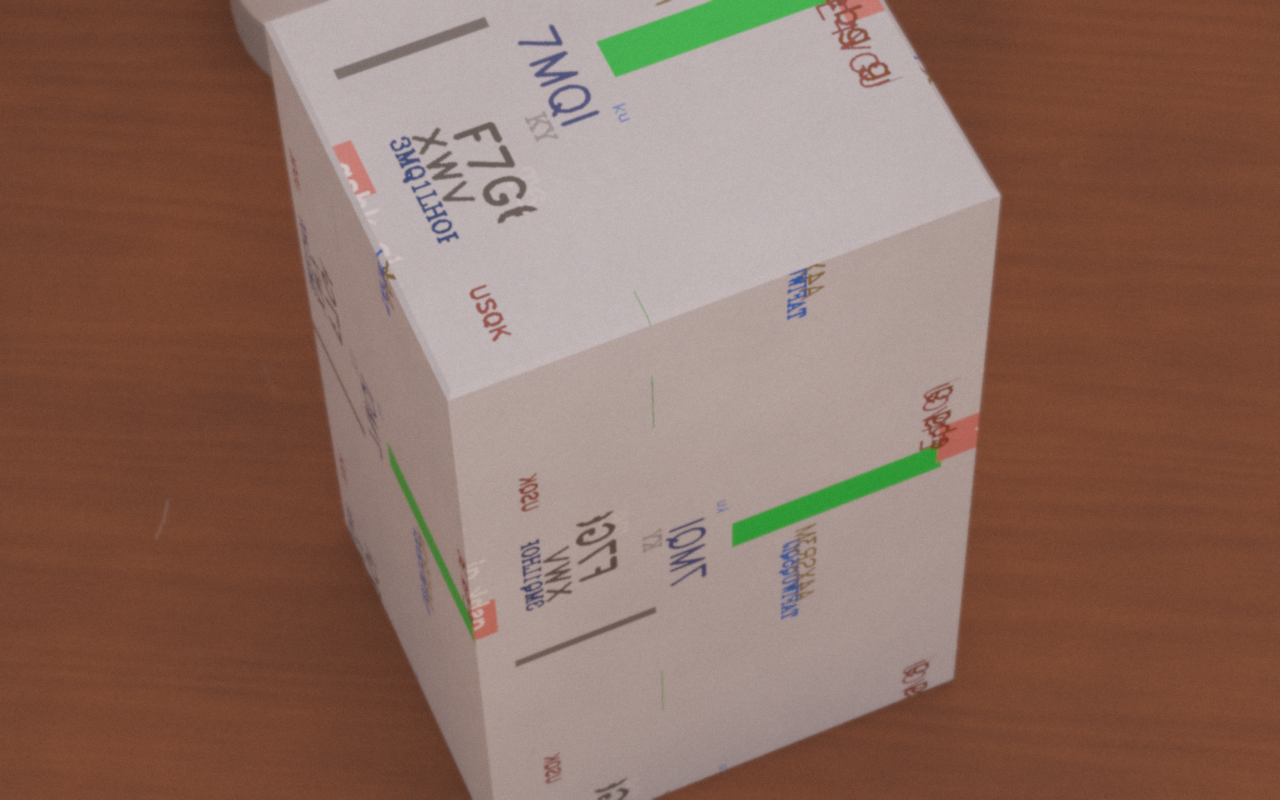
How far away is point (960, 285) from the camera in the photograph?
1.700 feet

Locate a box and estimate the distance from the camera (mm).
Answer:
(642, 366), 501 mm

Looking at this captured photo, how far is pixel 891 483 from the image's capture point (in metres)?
0.554

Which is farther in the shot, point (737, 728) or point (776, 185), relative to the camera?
point (737, 728)

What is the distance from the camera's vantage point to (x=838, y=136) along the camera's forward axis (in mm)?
509

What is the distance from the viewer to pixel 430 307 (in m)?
0.495

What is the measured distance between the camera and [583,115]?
0.511m

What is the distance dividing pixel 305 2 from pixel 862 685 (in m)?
0.153

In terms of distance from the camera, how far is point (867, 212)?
1.647 ft

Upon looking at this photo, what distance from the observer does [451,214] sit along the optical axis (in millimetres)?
503

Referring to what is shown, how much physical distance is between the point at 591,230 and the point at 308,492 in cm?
14.7

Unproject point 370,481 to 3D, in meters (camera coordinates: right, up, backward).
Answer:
(-0.040, -0.012, -0.585)

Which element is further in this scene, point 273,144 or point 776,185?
point 273,144

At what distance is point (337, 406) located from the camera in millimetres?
590

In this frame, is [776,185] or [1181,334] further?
[1181,334]

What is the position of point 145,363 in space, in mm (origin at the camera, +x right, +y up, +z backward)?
(-83, 6, -650)

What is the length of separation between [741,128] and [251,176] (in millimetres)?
180

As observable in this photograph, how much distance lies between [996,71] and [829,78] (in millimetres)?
170
